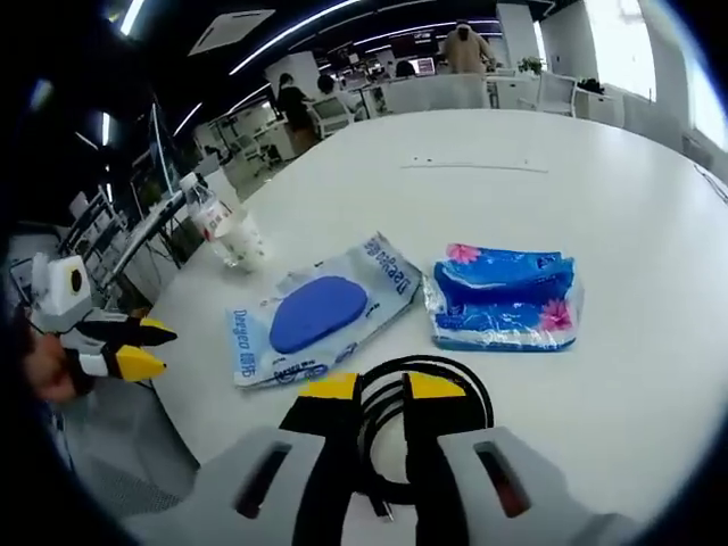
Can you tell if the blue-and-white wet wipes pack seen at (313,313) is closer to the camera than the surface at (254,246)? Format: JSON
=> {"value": true}
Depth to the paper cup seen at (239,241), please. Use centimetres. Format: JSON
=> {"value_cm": 29.0}
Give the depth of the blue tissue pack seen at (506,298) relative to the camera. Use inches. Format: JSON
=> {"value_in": 7.0}
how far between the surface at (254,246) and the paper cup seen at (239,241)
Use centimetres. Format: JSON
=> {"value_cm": 2.5}
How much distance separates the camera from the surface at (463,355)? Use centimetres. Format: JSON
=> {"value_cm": 17.3}
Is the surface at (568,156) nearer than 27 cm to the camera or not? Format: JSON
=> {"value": false}
